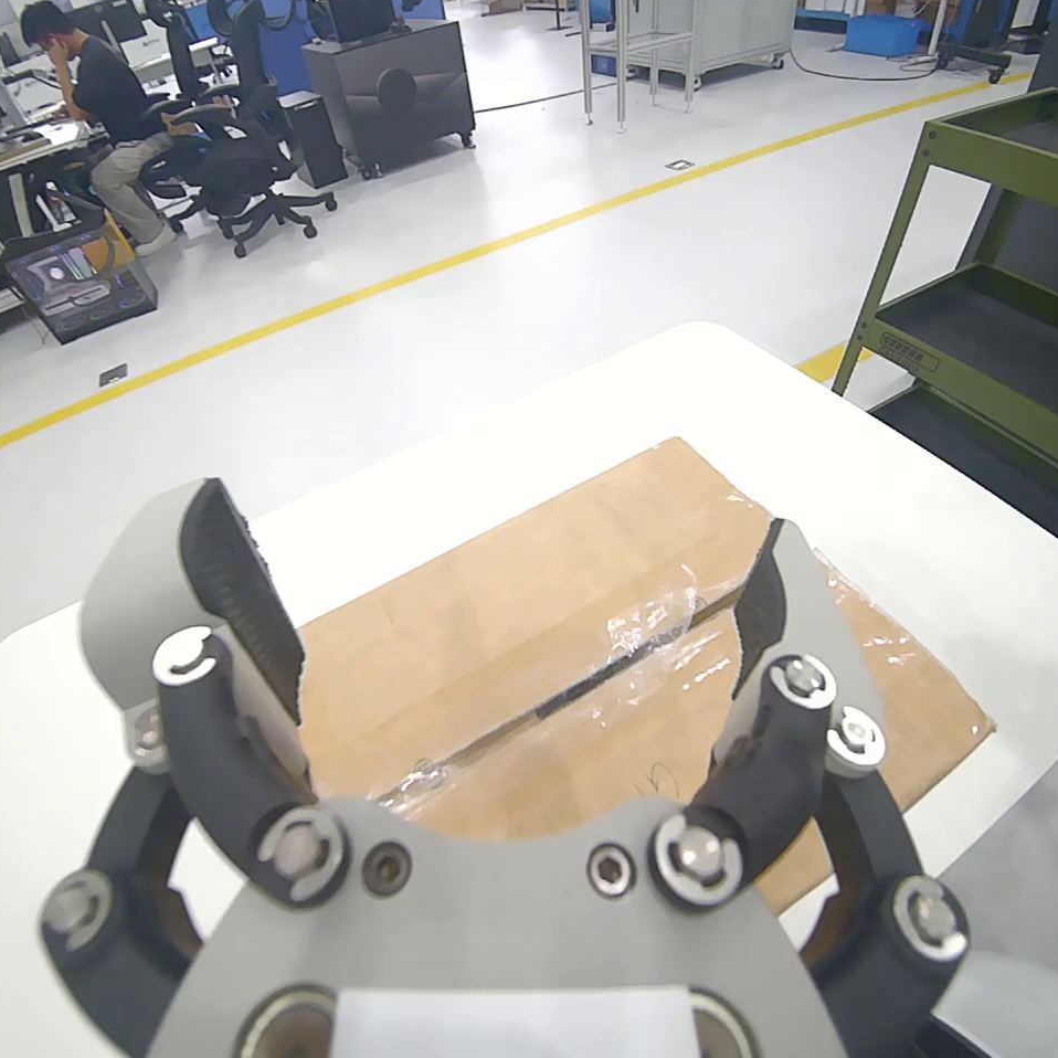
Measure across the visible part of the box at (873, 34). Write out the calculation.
Actual span ≈ 51.6 cm
Edge pixels: (847, 32), (916, 39)
Span in pixels = √((916 − 847)² + (39 − 32)²) = 69 px
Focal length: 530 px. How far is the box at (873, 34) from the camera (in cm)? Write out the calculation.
Distance from the camera = focal length × actual span / span in pixels = 530 × 51.6 / 69 = 396.3 cm
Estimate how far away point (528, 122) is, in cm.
358.3
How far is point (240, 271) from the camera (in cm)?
260.6
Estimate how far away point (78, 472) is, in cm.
171.7
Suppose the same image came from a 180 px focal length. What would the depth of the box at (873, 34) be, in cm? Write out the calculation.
Distance from the camera = focal length × actual span / span in pixels = 180 × 51.6 / 69 = 134.6 cm
